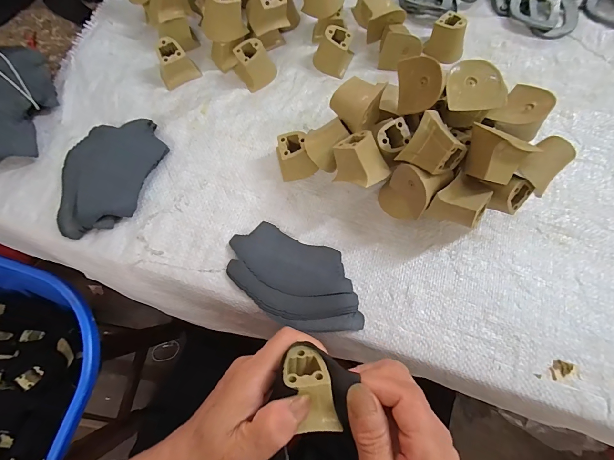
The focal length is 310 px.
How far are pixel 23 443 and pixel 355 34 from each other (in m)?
0.669

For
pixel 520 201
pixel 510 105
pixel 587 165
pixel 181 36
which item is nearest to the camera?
pixel 520 201

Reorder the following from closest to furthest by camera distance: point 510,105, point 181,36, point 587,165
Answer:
point 510,105, point 587,165, point 181,36

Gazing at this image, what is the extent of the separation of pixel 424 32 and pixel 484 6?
0.092 m

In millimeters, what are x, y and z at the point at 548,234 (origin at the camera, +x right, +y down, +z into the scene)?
(244, 5, 312)

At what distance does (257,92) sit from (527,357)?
391mm

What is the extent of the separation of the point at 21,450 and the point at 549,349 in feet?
2.003

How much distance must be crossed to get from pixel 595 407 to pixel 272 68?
0.464 m

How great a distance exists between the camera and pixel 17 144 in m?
0.325

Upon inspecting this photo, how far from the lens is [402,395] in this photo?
0.558 feet

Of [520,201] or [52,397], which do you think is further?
[52,397]

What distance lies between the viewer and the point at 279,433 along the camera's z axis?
165mm

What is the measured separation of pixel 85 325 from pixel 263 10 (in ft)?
1.380

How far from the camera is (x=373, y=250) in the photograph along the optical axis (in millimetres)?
309

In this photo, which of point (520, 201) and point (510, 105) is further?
point (510, 105)

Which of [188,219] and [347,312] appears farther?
[188,219]

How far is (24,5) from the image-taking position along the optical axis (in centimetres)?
42.4

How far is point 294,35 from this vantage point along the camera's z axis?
398 mm

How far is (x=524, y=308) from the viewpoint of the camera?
0.290m

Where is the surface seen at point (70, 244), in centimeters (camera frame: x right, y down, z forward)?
(-23.6, 1.4, 30.9)

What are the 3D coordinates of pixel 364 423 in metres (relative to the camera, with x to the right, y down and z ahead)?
(0.032, 0.108, 0.173)

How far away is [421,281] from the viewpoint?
0.299m

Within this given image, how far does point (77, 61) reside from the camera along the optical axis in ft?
1.247
